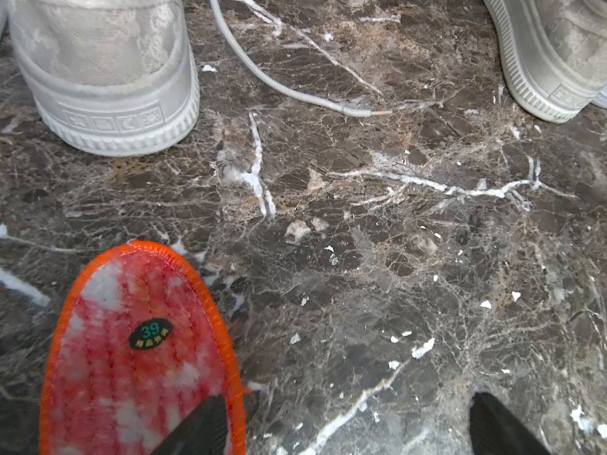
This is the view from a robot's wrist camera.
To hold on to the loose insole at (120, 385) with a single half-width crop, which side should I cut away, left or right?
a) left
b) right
b
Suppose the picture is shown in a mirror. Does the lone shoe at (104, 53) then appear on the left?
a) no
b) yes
a
